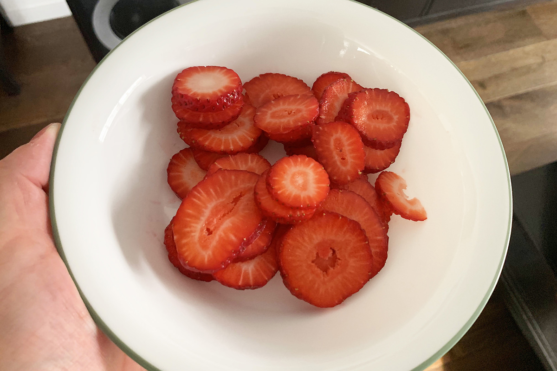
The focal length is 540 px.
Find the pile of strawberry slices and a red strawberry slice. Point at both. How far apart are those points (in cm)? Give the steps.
Pile of strawberry slices: pixel (291, 190), depth: about 18.8 cm
Red strawberry slice: pixel (216, 220), depth: about 19.1 cm
Offset in the image plane: about 2.9 cm
Depth offset = 19.1 - 18.8 = 0.3 cm
Total distance = sqrt(offset in the image plane^2 + depth offset^2) = sqrt(2.9^2 + 0.3^2) = 2.9 cm
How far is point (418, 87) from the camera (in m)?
0.21
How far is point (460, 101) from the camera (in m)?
0.21
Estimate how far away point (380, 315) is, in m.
0.18
